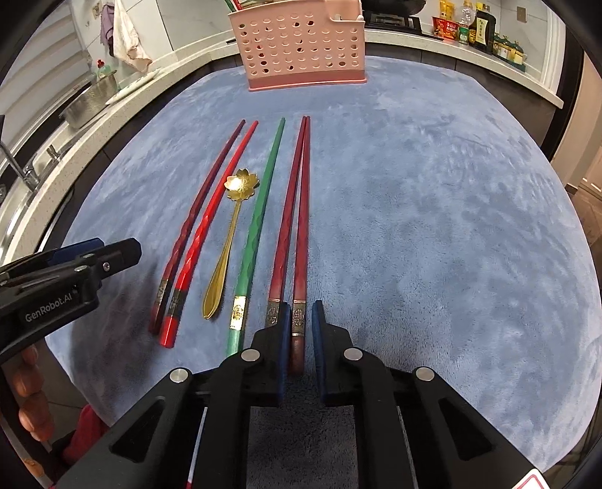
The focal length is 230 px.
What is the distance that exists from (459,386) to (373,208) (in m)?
0.13

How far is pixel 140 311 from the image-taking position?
0.455ft

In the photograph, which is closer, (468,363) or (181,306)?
(468,363)

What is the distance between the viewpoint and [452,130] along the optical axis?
0.639 ft

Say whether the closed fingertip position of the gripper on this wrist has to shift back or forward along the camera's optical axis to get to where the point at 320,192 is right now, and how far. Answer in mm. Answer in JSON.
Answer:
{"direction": "forward", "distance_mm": 38}

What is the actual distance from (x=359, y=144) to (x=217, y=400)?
211mm

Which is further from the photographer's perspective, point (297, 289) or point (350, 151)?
point (350, 151)

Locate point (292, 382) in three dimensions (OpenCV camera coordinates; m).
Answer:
(-0.005, 0.066, 0.106)

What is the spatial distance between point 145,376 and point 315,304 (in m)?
0.13

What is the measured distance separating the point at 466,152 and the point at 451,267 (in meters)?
0.14

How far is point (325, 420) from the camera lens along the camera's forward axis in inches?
3.69

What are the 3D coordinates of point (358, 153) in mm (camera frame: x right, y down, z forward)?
(48, -86, 185)

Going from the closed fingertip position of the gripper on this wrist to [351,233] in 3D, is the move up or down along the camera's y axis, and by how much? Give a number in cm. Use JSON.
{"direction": "up", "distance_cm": 4.9}

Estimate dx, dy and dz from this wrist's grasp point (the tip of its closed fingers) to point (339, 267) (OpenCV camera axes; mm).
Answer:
(21, -28, 7)

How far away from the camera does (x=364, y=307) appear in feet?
0.40

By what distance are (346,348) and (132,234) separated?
21.1cm

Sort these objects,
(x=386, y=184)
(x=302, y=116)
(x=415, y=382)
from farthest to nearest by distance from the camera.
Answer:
(x=302, y=116) → (x=386, y=184) → (x=415, y=382)

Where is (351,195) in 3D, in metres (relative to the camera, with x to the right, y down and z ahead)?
(0.035, -0.041, 0.162)

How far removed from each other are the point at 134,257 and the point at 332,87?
0.32m

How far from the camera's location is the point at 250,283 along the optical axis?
0.445 ft

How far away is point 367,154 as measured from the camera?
0.601 ft

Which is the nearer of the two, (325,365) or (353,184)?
(325,365)

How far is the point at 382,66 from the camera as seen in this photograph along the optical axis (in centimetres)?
32.0

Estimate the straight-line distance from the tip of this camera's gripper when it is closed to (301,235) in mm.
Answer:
52

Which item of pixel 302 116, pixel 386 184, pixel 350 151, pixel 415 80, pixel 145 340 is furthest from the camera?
pixel 415 80

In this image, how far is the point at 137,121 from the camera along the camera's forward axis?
1.213ft

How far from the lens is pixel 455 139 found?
18.6cm
